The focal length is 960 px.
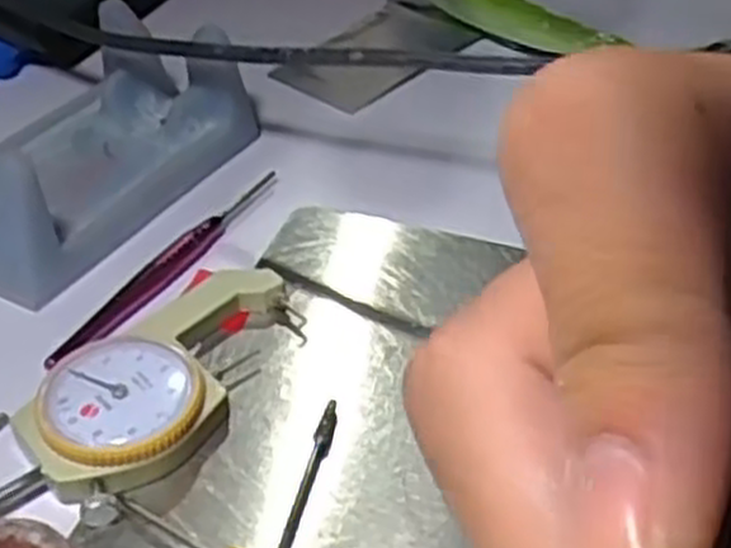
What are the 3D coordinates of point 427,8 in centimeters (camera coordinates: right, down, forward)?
(2.6, -11.4, 40.5)

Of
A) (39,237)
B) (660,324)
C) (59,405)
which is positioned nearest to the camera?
(660,324)

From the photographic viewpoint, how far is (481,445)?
0.356ft

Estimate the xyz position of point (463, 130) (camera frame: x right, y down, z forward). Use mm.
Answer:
(35, -52, 341)

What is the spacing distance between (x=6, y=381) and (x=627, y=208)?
19.9 centimetres

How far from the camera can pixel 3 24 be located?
1.177 ft

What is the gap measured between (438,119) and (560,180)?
256 millimetres

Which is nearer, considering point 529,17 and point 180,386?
point 180,386

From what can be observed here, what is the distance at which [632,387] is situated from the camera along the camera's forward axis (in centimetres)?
8.4

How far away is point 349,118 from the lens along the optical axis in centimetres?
34.9

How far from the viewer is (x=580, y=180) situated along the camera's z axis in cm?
9.0

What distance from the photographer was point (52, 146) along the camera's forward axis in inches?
12.51

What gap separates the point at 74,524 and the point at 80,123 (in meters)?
0.161

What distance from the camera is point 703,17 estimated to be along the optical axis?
443 millimetres

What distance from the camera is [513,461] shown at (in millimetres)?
105

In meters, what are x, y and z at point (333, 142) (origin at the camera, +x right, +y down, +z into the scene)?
(-0.011, -0.046, 0.333)

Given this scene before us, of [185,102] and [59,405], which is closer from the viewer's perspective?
[59,405]

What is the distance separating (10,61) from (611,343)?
1.094 ft

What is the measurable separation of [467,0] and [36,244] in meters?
0.229

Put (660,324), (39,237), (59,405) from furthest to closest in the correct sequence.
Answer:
(39,237)
(59,405)
(660,324)

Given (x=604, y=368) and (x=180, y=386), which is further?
(x=180, y=386)

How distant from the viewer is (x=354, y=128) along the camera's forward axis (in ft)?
1.125

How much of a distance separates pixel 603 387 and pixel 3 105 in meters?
0.356
